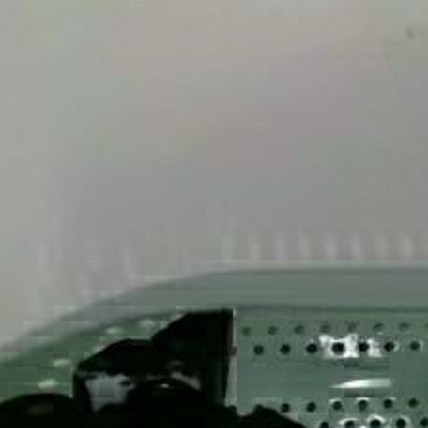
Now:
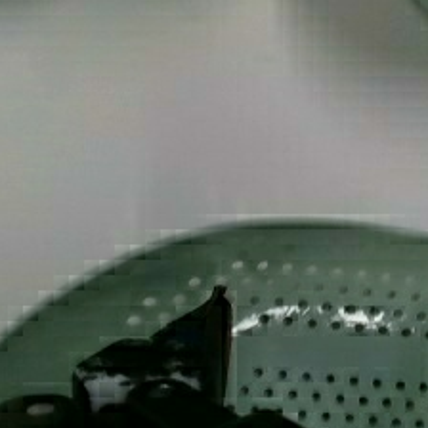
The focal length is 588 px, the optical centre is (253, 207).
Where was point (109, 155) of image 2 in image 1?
out of view
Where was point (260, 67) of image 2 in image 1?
out of view
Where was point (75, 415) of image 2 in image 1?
on the gripper
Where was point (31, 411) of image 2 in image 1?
on the gripper
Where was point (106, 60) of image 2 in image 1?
out of view
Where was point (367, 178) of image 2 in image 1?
out of view
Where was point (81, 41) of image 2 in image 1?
out of view
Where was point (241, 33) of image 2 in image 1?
out of view
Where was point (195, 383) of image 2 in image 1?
on the gripper
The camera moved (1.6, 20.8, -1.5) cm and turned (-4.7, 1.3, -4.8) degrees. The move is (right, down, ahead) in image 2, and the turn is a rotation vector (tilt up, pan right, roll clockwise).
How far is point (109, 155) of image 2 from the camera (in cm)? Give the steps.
Match in image 1: out of view, so can't triangulate
Estimated depth ~ 20.4 cm
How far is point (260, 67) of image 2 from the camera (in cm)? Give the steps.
Match in image 1: out of view, so can't triangulate
Estimated depth ~ 20.6 cm
